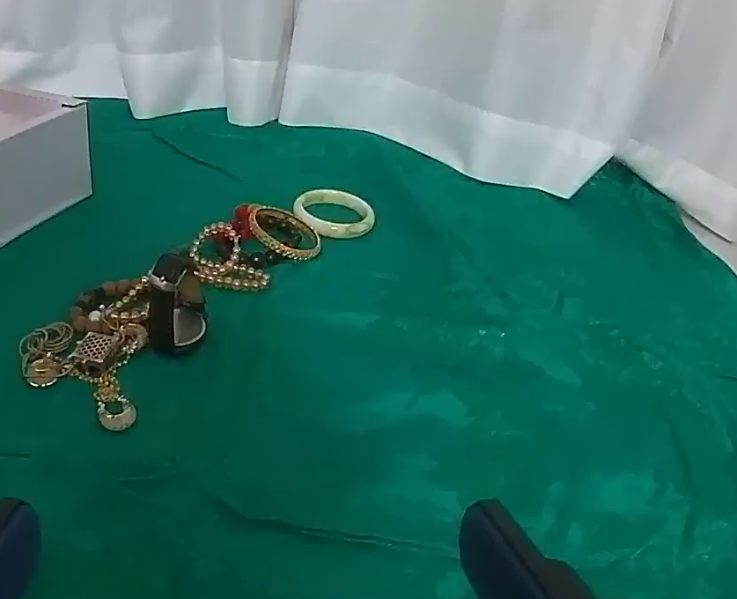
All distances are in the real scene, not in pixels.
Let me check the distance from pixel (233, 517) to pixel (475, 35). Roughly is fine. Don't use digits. Fifty-eight centimetres
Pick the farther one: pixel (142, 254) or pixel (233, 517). Pixel (142, 254)
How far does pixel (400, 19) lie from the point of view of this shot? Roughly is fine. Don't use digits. Sixty-two centimetres
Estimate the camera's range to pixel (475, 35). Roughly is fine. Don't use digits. Fifty-nine centimetres
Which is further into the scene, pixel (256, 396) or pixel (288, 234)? Pixel (288, 234)
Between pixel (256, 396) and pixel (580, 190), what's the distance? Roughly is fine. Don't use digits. Fifty-eight centimetres
